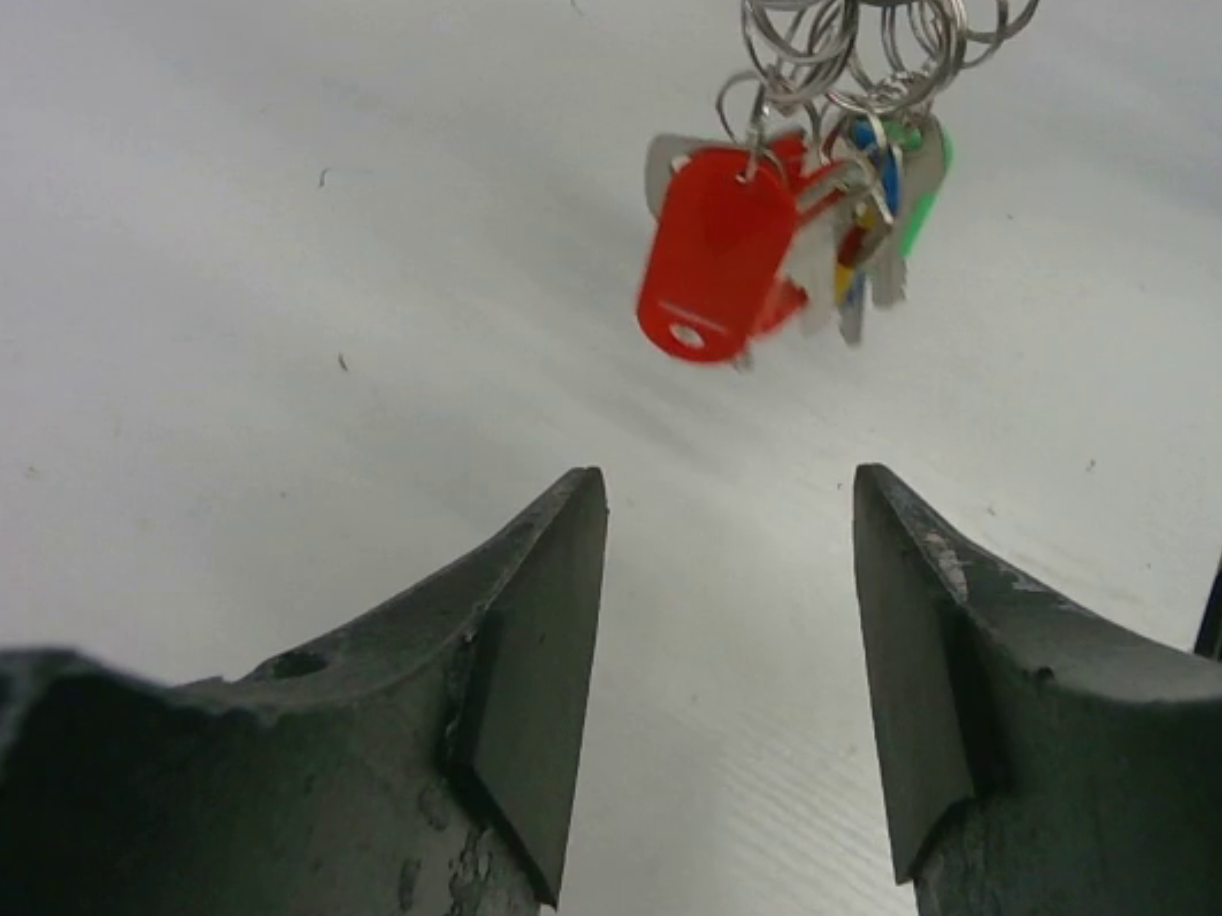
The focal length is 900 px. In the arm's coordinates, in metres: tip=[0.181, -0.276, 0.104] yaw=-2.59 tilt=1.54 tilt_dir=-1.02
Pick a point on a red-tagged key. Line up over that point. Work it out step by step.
Red-tagged key: pixel (723, 233)
Spot straight below the gripper: (689, 676)
Offset right in the picture ≈ -0.003 m
Offset up in the picture ≈ 0.036 m
Picture right, in the arm's axes = (cos(yaw), sin(yaw)) = (cos(-2.59), sin(-2.59)) = (-0.852, -0.524)
Picture up, in the arm's axes = (-sin(yaw), cos(yaw)) = (0.524, -0.852)
Move = offset right × picture right + offset up × picture up = -0.003 × (-0.852, -0.524) + 0.036 × (0.524, -0.852) = (0.021, -0.029) m
New position = tip + move = (0.181, -0.276) + (0.021, -0.029) = (0.202, -0.305) m
Distance to move = √(0.021² + (-0.029)²) = 0.036 m
Lined up before moving (within 0.02 m)? 0.036 ≥ 0.02, so no
